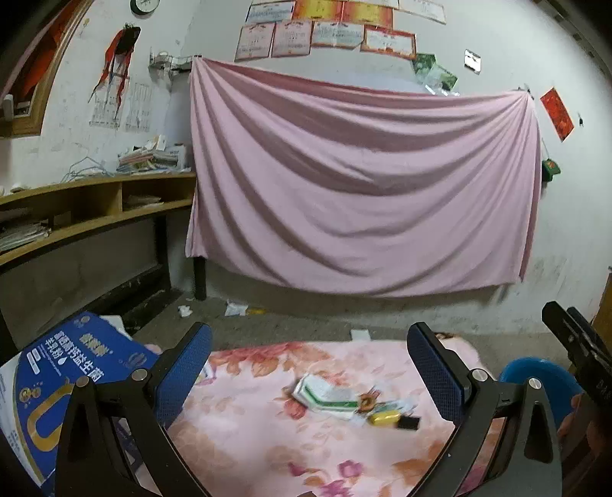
**Tell me which of the floral pink cloth at pixel [268, 432] and the yellow packet at pixel [384, 417] sits nearer to the lens. Format: JSON**
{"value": "floral pink cloth"}

**Depth estimate for the pink sheet at pixel [360, 191], please. Measure in m. Format: JSON**
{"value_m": 0.952}

**Quick one: depth of the spot at [342, 212] in m? Format: JSON**
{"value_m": 0.978}

**How far is the floral pink cloth at pixel [268, 432] from the green-and-white wrapper at pixel [325, 394] in m? Format: JSON**
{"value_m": 0.086}

**Where along the depth axis is the green-and-white wrapper at pixel [325, 394], counting from the camera in m? Format: JSON**
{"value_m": 0.230}

**Estimate, in the real 3D scene, the distance from the pink sheet at pixel [360, 191] to the yellow packet at pixel [384, 417]. Measure in m. Format: JSON**
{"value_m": 0.891}

